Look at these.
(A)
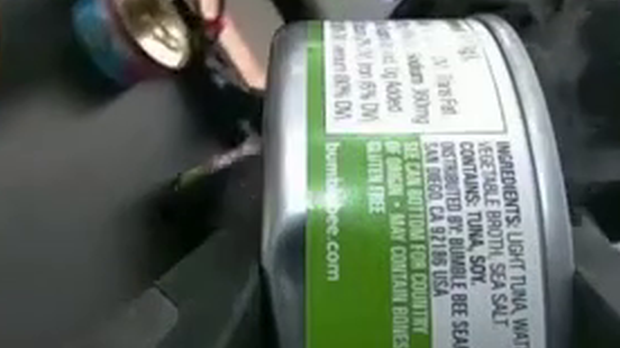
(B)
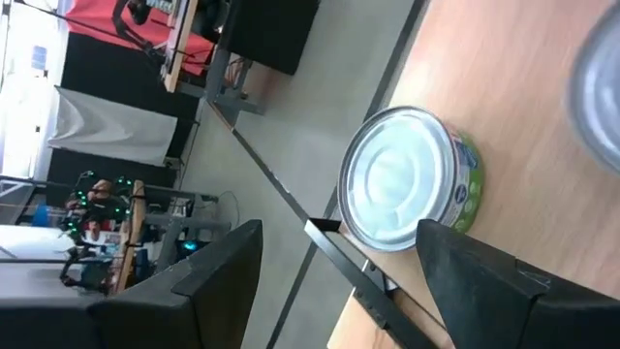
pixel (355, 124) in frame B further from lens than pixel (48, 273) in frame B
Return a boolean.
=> False
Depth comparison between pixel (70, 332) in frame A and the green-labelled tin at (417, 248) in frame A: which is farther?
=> Pixel (70, 332) in frame A.
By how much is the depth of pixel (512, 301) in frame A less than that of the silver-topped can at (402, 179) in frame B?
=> 3.7 inches.
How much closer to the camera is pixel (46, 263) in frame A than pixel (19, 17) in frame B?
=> 114.0 inches.
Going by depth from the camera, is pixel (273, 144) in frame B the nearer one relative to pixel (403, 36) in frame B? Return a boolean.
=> False
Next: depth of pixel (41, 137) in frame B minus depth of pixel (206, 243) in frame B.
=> 37.0 inches.
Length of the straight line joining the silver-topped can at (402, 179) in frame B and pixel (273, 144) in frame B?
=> 94.6 inches.
